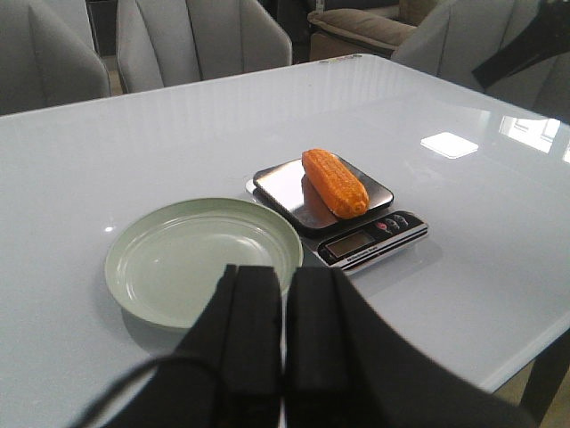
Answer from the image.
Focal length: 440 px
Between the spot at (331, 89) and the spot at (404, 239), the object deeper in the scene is the spot at (331, 89).
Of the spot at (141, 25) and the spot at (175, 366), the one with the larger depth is the spot at (141, 25).
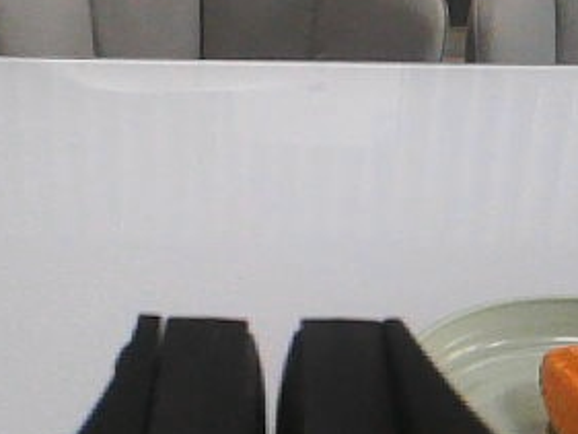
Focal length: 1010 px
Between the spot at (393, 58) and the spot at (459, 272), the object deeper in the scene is the spot at (393, 58).
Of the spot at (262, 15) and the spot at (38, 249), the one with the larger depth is the spot at (262, 15).
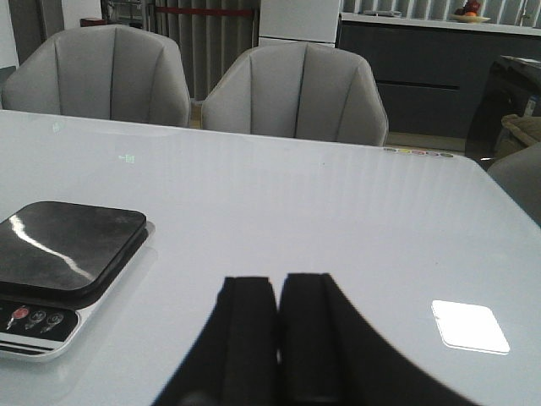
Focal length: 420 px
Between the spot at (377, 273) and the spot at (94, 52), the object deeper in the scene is the spot at (94, 52).
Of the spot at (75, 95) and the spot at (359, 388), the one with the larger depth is the spot at (75, 95).
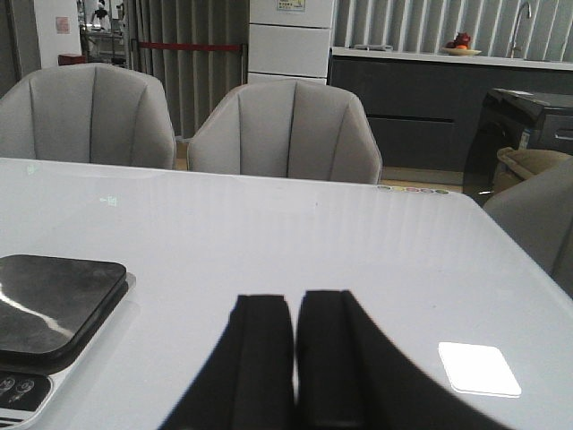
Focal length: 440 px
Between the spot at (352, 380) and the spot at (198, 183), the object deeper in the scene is the spot at (198, 183).
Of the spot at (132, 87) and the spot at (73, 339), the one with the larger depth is the spot at (132, 87).
